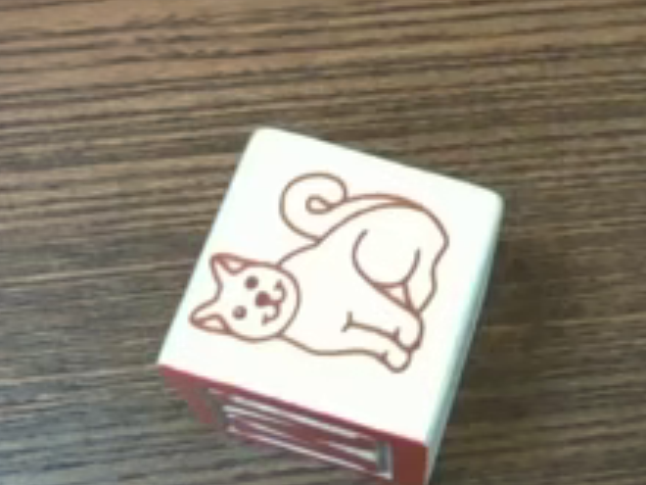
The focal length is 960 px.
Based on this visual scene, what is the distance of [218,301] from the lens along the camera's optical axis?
0.339ft

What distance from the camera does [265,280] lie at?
0.104 m

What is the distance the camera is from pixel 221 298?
0.339 feet

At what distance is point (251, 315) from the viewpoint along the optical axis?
0.336 feet

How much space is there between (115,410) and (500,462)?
0.052 metres

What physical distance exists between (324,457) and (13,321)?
4.9cm

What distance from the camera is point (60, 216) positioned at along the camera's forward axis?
14.6cm

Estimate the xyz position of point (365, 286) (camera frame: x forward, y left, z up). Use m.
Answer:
(0.103, -0.005, -0.005)

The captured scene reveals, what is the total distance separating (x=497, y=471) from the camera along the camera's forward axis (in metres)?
0.123

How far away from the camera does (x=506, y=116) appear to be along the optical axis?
0.146 m

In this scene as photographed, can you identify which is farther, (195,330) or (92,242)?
(92,242)

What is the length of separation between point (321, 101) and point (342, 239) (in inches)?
1.95

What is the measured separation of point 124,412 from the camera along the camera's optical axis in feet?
0.434

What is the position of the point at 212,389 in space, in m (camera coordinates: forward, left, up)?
(0.105, 0.012, -0.016)

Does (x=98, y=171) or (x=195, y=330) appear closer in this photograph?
(x=195, y=330)

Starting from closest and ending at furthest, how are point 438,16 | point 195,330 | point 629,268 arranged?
point 195,330, point 629,268, point 438,16

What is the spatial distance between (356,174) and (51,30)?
7.2 centimetres

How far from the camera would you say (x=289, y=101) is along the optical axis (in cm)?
15.0

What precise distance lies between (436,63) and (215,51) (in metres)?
0.034

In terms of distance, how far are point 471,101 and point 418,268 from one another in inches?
2.06

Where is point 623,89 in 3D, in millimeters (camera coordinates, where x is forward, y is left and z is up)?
(147, -47, 24)

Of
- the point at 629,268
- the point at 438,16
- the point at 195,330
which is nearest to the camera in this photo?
the point at 195,330

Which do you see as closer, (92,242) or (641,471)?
(641,471)
